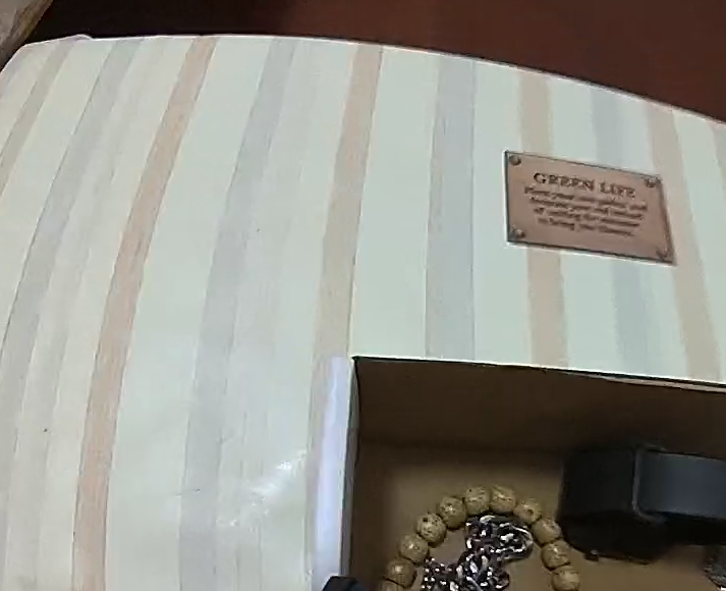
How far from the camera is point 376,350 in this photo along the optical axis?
8.63 inches

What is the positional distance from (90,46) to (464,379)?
27.6cm

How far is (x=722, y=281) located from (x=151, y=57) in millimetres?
291

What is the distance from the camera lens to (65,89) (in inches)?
10.98

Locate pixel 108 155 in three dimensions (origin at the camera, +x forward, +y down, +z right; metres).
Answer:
(0.258, -0.065, -0.115)

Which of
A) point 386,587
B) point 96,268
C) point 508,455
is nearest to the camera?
point 386,587

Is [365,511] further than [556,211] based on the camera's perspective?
No

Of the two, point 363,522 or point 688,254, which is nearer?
point 363,522

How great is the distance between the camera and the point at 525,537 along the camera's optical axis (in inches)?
7.19

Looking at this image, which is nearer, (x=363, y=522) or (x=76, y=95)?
(x=363, y=522)

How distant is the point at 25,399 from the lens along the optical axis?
208 mm

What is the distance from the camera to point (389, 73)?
0.283 metres

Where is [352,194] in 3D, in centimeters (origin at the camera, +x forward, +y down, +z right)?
(25.0, -4.0, -0.5)

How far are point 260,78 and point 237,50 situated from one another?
26mm

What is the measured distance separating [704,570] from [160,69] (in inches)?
12.61

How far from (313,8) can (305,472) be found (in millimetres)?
956

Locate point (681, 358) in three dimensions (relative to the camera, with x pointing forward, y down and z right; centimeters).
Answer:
(22.1, 2.2, 12.4)

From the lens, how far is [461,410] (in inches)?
6.52

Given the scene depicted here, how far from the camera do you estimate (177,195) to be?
0.249m

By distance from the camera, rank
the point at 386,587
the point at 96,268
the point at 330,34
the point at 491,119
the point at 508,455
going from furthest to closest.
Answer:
the point at 330,34, the point at 491,119, the point at 96,268, the point at 508,455, the point at 386,587

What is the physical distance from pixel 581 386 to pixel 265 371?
4.37 inches

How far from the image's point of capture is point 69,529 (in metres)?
0.188

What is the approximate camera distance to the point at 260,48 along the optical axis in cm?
29.0
